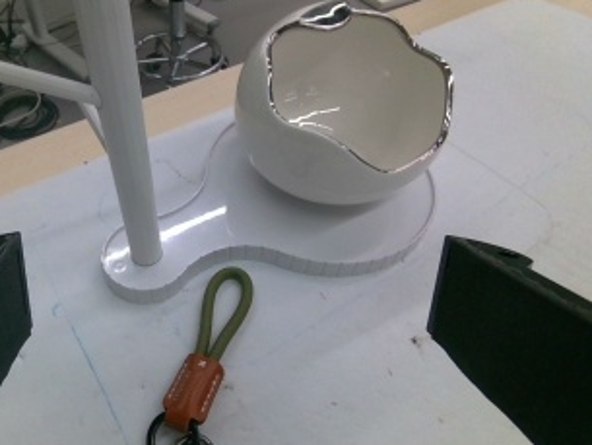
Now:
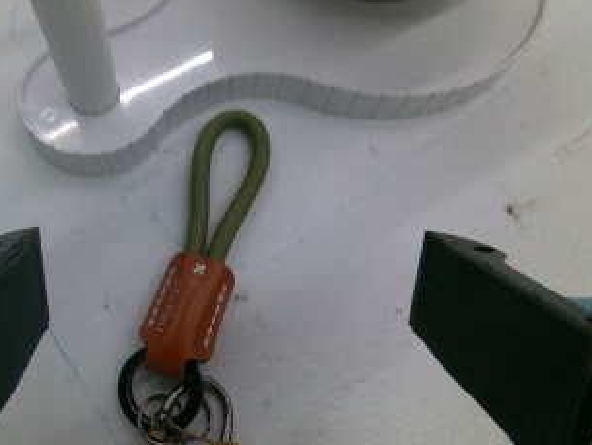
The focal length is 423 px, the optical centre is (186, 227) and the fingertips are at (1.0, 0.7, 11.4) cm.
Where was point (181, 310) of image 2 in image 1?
[189, 389]
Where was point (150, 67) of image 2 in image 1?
[181, 239]
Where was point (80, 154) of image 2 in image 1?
[135, 289]
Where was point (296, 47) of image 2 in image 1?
[271, 230]
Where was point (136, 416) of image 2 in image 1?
out of view
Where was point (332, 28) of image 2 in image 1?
[295, 219]
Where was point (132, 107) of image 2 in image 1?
[169, 263]
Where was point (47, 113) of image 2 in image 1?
[118, 264]
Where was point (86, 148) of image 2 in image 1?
[139, 286]
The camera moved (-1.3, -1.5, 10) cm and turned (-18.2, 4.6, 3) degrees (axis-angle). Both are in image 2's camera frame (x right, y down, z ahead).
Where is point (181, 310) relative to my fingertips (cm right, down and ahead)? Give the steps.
Same point in image 1: (189, 389)
Lens distortion: small
Without the rotation = (189, 389) rotated by (18.2, -4.6, -3) degrees = (160, 248)
Parallax in y = 248 - 310 = -62 px
Pixels from centre = 248 - 227 = 21 px
Depth = (focal length * move down - pixels from centre * move ahead) / parallax = (423 * (-1.5) - 21 * 10) / (-62) = (-634.5 - 210) / (-62) = -844.5 / (-62) = 13.6 cm
Right of the camera = (x - centre x) * depth / focal length = (181 - 186) * 13.6 / 423 = -0.2 cm
Down from the camera = (y - centre y) * depth / focal length = (310 - 227) * 13.6 / 423 = 2.7 cm
Offset = (right, down, depth) - fingertips = (-0.2, 2.7, 13.6) - (1.0, 0.7, 11.4) = (-1.2, 2.0, 2.2) cm
Between the fingers? no
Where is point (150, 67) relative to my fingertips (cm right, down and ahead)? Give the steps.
Same point in image 1: (181, 239)
Lens distortion: small
Without the rotation = (181, 239) rotated by (18.2, -4.6, -3) degrees = (143, 102)
Parallax in y = 102 - 67 = 35 px
Pixels from centre = 102 - 227 = -125 px
Depth = (focal length * move down - pixels from centre * move ahead) / parallax = (423 * (-1.5) - (-125) * 10) / 35 = (-634.5 - (-1250)) / 35 = 615.5 / 35 = 17.6 cm
Right of the camera = (x - centre x) * depth / focal length = (150 - 186) * 17.6 / 423 = -1.5 cm
Down from the camera = (y - centre y) * depth / focal length = (67 - 227) * 17.6 / 423 = -6.7 cm
Offset = (right, down, depth) - fingertips = (-1.5, -6.7, 17.6) - (1.0, 0.7, 11.4) = (-2.5, -7.4, 6.2) cm
Between the fingers? no
